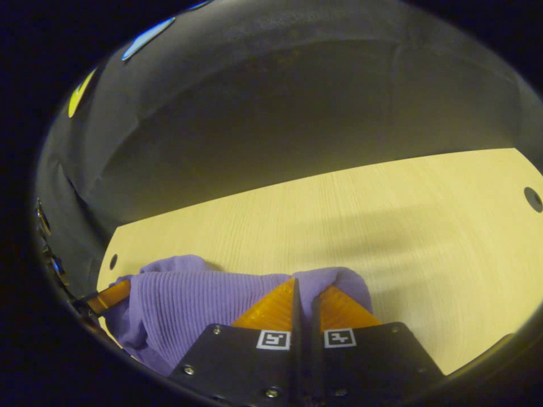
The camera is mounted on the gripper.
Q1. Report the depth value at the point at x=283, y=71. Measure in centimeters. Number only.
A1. 15

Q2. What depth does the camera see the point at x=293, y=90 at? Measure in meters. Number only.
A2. 0.17

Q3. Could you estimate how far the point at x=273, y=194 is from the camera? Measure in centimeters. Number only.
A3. 27

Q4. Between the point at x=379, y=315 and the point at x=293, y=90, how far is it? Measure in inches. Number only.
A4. 11

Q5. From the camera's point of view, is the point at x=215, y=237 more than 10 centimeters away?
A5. yes

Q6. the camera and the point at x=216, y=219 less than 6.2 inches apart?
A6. no

